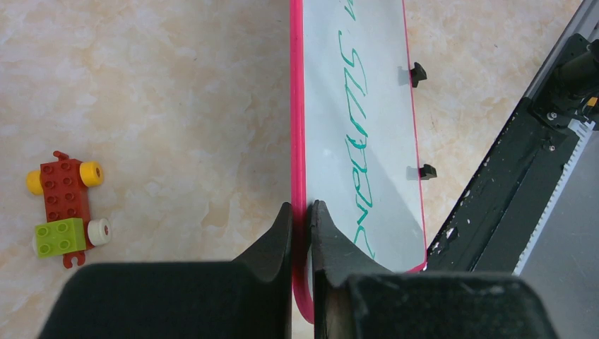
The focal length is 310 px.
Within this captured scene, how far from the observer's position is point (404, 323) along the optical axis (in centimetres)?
3.0

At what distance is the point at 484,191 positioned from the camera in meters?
0.45

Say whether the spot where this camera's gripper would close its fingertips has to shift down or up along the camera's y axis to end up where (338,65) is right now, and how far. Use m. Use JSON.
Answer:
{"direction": "up", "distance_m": 0.088}

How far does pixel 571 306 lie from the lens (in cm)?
43.5

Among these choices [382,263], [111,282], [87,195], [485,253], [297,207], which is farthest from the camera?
[485,253]

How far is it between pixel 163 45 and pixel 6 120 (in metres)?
0.19

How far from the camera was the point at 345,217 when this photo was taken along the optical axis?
179 mm

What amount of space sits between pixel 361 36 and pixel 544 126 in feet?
1.38

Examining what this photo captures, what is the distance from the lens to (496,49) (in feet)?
1.65

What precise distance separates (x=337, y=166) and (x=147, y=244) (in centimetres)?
26.8

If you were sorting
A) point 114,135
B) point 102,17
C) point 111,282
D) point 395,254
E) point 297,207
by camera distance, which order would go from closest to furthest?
point 111,282 → point 297,207 → point 395,254 → point 114,135 → point 102,17

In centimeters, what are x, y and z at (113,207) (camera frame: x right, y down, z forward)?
(-21.5, 4.3, 34.0)

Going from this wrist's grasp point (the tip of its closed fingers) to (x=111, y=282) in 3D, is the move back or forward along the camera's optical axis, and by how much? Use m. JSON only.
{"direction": "back", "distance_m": 0.116}

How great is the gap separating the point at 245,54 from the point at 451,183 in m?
0.34

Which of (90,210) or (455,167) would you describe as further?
(455,167)

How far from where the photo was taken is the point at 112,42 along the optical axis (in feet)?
1.23

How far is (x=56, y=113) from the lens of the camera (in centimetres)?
34.5

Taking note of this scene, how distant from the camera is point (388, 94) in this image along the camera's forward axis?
30.9cm

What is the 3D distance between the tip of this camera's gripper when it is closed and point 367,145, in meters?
0.10

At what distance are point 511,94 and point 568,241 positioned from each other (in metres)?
0.24

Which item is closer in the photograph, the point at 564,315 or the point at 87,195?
the point at 87,195

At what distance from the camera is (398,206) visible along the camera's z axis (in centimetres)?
29.4

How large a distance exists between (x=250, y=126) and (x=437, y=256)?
304mm

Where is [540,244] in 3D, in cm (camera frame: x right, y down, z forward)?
(34.8, 11.1, 44.5)

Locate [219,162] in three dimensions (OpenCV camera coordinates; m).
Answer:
(-0.104, -0.009, 0.374)

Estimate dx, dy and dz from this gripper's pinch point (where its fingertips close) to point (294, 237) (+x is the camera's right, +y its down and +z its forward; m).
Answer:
(-0.003, 0.003, -0.050)

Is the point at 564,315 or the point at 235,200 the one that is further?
the point at 564,315
